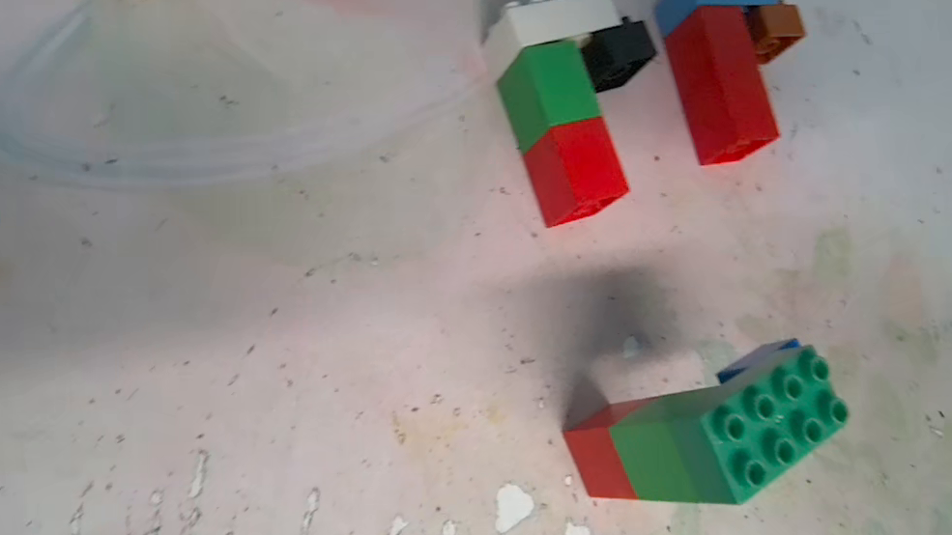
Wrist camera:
Is the red square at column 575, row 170 under 0.021 metres across?
=> no
Considering only width, is the long green brick at column 549, row 94 narrow enough to pass between fingers opened to 0.02 metres?
=> no
Which 3D move takes the long green brick at column 549, row 94 to the red square at column 575, row 170, stated as camera left/right, up/down and forward/back distances?
=> right by 0.012 metres, down by 0.035 metres, back by 0.004 metres
